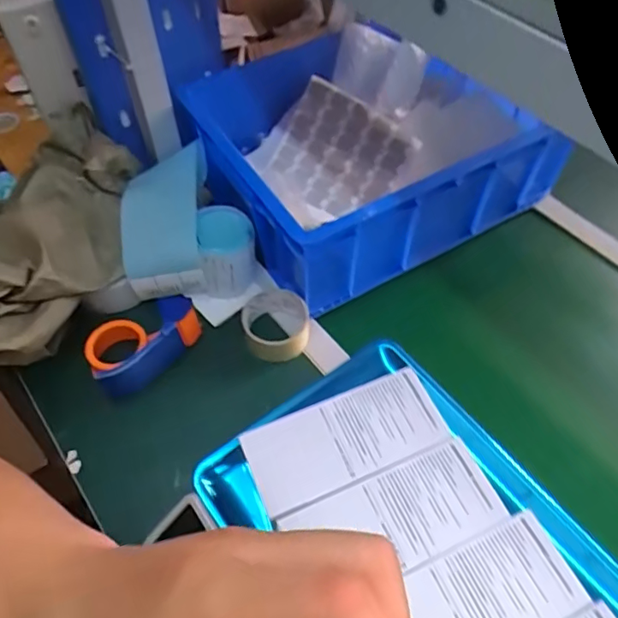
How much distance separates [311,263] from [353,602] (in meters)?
0.495

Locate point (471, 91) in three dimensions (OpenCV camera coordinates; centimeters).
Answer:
(25.7, -34.5, 83.0)

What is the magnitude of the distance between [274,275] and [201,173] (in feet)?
0.597

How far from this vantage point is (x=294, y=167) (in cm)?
79.2

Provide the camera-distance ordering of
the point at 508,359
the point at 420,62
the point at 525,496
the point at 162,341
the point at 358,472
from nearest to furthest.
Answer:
the point at 358,472, the point at 525,496, the point at 162,341, the point at 420,62, the point at 508,359

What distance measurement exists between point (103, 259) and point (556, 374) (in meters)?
0.854

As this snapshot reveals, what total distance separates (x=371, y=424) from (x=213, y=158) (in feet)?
1.478

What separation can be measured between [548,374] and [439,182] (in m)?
0.575

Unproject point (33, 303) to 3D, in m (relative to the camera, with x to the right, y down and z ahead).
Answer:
(-0.329, -0.007, 0.627)

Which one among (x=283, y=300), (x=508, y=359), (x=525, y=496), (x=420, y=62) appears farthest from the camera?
(x=508, y=359)

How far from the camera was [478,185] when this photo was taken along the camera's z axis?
697 mm

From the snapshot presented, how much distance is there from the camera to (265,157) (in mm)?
847

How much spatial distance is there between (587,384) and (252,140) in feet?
2.570

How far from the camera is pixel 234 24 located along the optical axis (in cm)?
103.6

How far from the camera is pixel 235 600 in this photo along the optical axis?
0.133 metres

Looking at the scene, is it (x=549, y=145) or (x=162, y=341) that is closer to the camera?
(x=162, y=341)

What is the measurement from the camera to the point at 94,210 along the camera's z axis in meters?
0.752

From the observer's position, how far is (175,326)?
0.620 m

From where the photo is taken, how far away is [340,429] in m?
0.432

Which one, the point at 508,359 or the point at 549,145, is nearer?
the point at 549,145

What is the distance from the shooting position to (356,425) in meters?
0.435

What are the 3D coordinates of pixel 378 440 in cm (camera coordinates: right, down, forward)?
(5.7, 10.8, 42.9)

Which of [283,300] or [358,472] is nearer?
[358,472]
